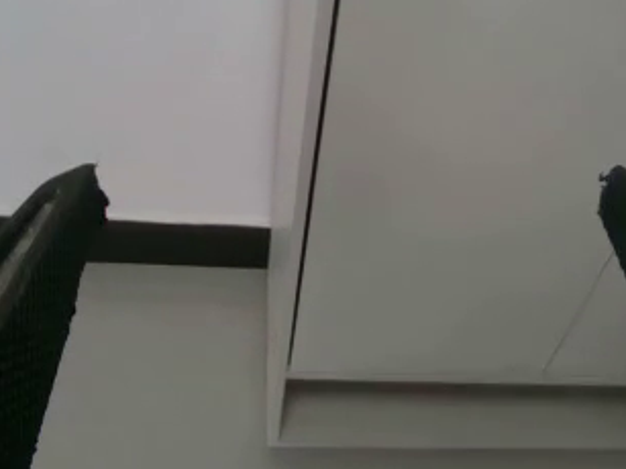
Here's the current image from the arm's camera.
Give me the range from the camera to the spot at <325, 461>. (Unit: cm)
77.4 centimetres

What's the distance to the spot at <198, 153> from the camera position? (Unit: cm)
82.8 centimetres

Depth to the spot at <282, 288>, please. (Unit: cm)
63.8 centimetres

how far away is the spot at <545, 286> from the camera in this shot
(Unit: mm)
632 millimetres

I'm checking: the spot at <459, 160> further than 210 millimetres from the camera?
yes

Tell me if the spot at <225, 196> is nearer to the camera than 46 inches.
yes

